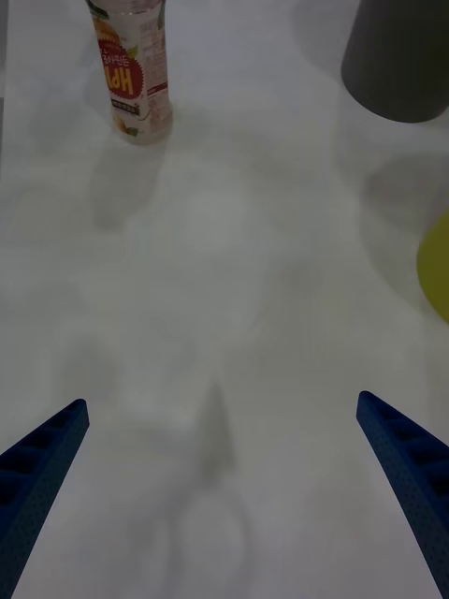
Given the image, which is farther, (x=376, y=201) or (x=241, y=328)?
(x=376, y=201)

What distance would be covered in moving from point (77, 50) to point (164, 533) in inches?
21.29

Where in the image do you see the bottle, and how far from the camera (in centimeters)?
(132,80), 34.1 centimeters

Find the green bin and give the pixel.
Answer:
(436, 271)

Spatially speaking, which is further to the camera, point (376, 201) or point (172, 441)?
point (376, 201)

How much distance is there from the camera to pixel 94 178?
1.246ft

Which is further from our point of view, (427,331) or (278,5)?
(278,5)

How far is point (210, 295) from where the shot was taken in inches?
13.66

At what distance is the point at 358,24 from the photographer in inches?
17.17

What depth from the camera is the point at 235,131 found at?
17.00 inches

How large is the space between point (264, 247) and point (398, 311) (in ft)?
0.491

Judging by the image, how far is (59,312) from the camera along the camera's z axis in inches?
12.70

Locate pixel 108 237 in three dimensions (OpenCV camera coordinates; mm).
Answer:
(-109, -63, 355)

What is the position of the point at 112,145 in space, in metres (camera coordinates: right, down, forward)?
(-0.118, -0.172, 0.401)

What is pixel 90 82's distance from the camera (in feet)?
1.427

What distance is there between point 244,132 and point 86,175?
0.620ft

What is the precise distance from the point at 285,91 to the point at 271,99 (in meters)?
0.027

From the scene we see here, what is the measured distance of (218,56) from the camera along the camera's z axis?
48.2 cm

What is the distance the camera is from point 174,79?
45.3 cm
